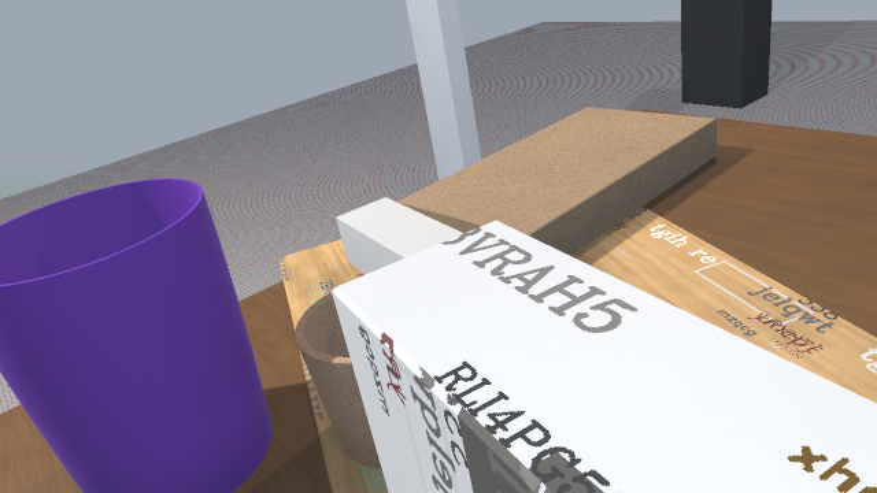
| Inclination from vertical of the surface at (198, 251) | 1° |
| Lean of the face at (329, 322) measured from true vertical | 4° |
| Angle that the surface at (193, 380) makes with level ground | 87° |
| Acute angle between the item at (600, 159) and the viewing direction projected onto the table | 52° |
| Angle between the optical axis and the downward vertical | 64° |
